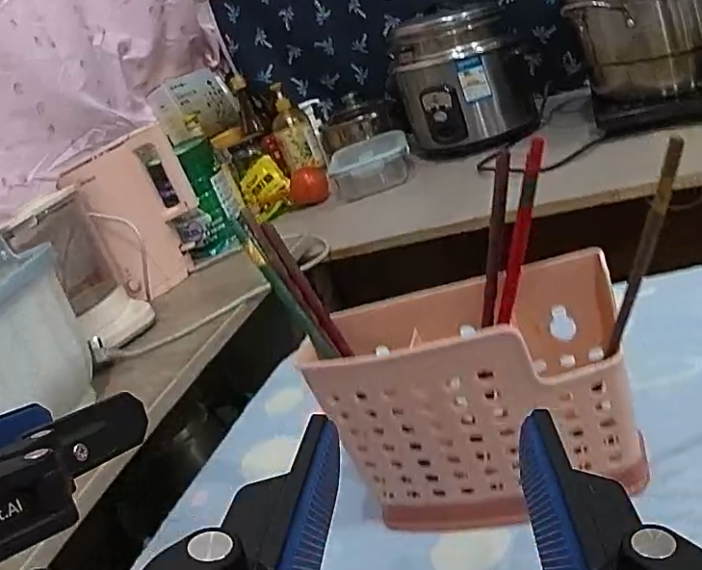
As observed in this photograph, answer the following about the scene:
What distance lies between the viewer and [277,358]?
0.96 m

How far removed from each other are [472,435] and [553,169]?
0.60 m

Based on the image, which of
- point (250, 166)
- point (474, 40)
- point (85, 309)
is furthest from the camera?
point (250, 166)

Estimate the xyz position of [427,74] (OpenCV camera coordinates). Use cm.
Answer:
(12.8, -37.1, 100.2)

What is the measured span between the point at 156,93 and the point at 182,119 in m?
0.09

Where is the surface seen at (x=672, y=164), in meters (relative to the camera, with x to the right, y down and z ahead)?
(0.154, -0.059, 0.254)

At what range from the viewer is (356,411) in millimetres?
351

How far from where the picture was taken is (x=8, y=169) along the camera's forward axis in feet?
2.79

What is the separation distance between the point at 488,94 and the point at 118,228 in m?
0.66

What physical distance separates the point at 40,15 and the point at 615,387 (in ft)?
3.58

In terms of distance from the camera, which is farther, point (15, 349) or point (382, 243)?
point (382, 243)

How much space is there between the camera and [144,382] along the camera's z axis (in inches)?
24.69

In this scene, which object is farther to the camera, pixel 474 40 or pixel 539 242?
pixel 474 40

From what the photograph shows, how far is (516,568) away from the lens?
32.0 centimetres

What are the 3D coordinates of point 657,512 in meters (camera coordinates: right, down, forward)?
(0.180, 0.138, 0.305)

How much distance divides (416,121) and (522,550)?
869mm

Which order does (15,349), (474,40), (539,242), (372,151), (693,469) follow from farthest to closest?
(372,151) > (474,40) > (539,242) > (15,349) > (693,469)

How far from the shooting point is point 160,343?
70.5cm

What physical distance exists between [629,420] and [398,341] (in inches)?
6.11

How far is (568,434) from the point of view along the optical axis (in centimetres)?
31.8

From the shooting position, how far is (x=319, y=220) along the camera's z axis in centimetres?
103.0

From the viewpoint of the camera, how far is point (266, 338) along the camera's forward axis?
0.92 m

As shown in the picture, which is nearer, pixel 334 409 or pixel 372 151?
pixel 334 409
